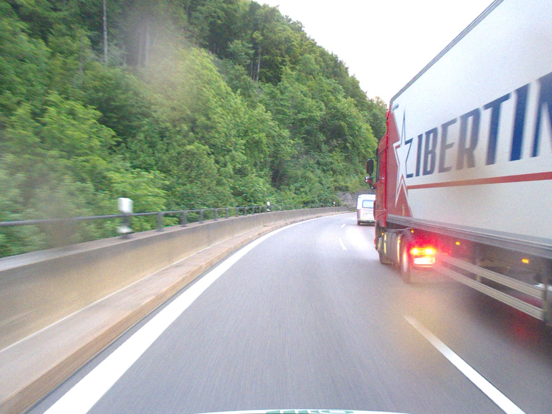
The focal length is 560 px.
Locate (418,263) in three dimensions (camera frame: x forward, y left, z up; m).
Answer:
(10.86, -2.78, -1.06)

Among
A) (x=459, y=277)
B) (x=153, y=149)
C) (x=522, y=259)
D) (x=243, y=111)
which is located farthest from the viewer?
(x=243, y=111)

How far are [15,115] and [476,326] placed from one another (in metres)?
43.8

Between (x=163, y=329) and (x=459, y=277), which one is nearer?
(x=163, y=329)

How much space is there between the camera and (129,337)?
6.25m

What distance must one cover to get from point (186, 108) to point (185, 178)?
6.61 meters

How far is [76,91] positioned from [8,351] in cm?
5024

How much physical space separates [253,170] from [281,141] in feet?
48.2

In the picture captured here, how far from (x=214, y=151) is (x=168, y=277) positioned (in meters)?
54.2

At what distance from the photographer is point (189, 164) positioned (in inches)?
2074

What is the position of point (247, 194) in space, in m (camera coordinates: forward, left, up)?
(57.35, 2.96, 1.25)

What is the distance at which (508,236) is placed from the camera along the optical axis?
6.34m

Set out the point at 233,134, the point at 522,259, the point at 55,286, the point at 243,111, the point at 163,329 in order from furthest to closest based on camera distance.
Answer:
the point at 243,111 > the point at 233,134 > the point at 522,259 > the point at 163,329 > the point at 55,286

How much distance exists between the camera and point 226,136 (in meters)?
70.0

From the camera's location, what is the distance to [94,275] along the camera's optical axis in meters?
7.44

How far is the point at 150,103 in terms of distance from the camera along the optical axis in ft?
206

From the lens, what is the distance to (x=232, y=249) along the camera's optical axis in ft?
56.2

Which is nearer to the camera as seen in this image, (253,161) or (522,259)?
(522,259)

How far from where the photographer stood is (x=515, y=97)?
20.2 feet

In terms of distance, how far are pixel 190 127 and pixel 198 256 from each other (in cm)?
5273

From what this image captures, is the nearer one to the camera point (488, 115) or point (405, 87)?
point (488, 115)

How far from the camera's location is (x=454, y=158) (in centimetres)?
832

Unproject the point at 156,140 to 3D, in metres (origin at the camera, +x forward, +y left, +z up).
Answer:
(54.31, 11.61, 6.17)
